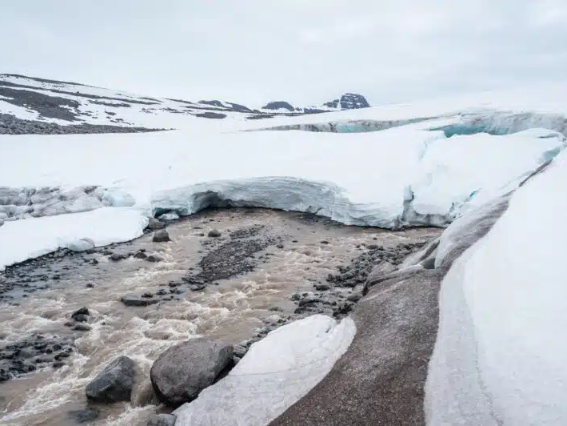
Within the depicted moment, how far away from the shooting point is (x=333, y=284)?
34.2ft

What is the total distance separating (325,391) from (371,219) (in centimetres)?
1089

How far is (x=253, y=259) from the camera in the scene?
12.6 meters

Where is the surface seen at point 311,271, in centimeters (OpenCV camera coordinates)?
(84, 172, 1146)

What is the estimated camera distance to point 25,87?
66.2 metres

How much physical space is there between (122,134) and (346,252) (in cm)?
2279

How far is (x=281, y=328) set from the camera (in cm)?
663

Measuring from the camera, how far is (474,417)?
370cm

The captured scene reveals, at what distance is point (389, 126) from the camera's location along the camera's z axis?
96.5ft

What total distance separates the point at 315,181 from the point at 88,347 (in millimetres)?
11096

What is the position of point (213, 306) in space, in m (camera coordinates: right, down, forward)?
(-1.72, 2.29, 9.56)

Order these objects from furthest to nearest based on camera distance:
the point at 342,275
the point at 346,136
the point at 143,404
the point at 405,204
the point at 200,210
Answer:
the point at 346,136, the point at 200,210, the point at 405,204, the point at 342,275, the point at 143,404

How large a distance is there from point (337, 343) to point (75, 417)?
4.15 metres

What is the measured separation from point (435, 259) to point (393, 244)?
16.5ft

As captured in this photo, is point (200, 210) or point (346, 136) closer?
point (200, 210)

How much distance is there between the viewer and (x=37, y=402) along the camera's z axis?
6.43m

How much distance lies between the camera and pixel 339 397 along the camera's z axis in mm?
4733

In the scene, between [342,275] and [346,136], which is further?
[346,136]

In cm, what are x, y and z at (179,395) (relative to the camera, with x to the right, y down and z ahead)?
(-156, 276, 590)

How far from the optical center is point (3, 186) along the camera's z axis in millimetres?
17466

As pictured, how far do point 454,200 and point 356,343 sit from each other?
35.2 ft

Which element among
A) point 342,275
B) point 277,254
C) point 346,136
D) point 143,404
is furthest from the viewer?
point 346,136

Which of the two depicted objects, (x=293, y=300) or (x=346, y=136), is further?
(x=346, y=136)
